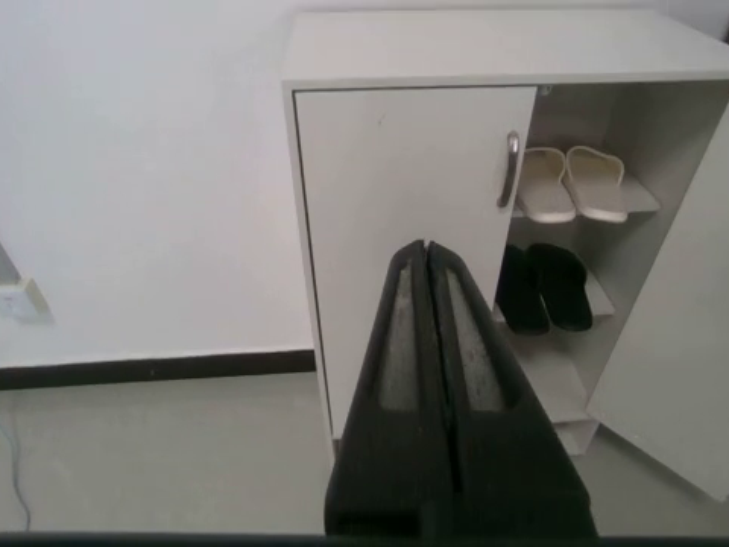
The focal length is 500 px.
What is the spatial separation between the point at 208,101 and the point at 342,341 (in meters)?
0.427

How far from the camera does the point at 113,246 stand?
946 millimetres

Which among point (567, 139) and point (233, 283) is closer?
point (567, 139)

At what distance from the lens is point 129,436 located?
3.569 ft

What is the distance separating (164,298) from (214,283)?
0.114 metres

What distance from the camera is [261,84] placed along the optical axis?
0.774 m

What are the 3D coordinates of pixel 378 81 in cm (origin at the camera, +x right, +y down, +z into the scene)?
(1.4, -18.5, 48.0)

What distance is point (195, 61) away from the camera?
0.748m

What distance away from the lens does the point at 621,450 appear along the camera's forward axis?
1.046 metres

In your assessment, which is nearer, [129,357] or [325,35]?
[325,35]

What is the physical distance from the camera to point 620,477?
1004 mm

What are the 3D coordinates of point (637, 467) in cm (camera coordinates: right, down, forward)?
(57.9, 41.1, 101.9)

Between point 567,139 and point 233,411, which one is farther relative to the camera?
point 233,411

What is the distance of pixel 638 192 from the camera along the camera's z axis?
736mm

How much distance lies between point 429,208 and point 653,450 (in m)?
0.643

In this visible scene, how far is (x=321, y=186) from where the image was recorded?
1.806 ft

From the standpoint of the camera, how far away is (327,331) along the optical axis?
2.302ft

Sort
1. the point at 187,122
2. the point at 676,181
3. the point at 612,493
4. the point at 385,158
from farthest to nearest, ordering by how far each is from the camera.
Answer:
the point at 612,493, the point at 187,122, the point at 676,181, the point at 385,158

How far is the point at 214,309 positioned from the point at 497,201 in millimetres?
690

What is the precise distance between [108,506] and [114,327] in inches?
14.04

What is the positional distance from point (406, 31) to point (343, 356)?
45.0cm

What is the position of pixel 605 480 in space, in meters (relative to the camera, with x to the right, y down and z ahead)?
(0.500, 0.431, 1.000)

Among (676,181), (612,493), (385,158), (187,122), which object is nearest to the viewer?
(385,158)
